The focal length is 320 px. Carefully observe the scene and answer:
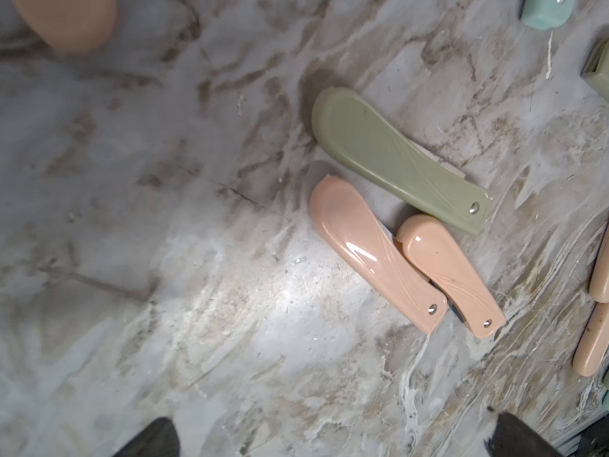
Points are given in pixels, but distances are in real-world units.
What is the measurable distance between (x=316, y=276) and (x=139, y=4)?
0.105 m

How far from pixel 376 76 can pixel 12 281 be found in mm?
141

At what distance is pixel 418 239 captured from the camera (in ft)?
0.462

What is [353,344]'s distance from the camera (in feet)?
0.531

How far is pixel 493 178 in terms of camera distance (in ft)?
0.513

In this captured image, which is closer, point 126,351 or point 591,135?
point 126,351

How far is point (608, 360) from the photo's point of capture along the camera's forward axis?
0.257 m

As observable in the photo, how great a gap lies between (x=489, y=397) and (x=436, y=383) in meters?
0.059

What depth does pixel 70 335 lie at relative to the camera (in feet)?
0.396

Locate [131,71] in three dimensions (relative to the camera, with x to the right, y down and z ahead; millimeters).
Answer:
(-51, -43, 104)

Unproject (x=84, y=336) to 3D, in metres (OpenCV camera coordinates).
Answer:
(-0.079, 0.037, 0.122)

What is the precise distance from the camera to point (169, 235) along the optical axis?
120 mm

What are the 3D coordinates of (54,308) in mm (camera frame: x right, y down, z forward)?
(-85, 26, 117)

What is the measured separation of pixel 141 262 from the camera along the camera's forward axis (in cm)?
12.0

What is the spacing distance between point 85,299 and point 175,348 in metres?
0.036

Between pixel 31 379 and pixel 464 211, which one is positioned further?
pixel 464 211

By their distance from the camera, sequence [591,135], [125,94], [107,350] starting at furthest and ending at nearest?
[591,135] > [107,350] > [125,94]

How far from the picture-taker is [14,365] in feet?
0.389

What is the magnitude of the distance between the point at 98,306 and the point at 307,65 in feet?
0.358

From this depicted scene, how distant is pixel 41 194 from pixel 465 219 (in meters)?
0.162

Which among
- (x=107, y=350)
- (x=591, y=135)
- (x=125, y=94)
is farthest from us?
(x=591, y=135)

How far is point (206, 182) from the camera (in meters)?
0.119
